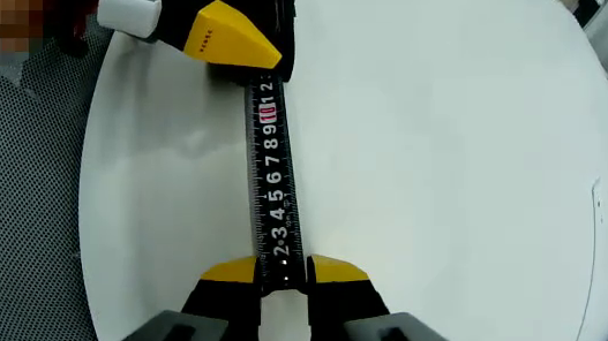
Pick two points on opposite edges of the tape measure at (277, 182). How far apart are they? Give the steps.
True size ≈ 2.2 cm
Opposite edges: (250, 186), (293, 181)
Size in the image = √((293 - 250)² + (186 - 181)²) = 43 px
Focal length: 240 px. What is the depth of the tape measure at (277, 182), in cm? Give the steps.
Distance from the camera = focal length · true size / size in the image = 240 · 2.2 / 43 = 12.3 cm
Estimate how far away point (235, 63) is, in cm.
11.7
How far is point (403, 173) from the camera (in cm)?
14.4
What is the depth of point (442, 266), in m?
0.122
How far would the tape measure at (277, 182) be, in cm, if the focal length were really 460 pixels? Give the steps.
Distance from the camera = focal length · true size / size in the image = 460 · 2.2 / 43 = 23.5 cm
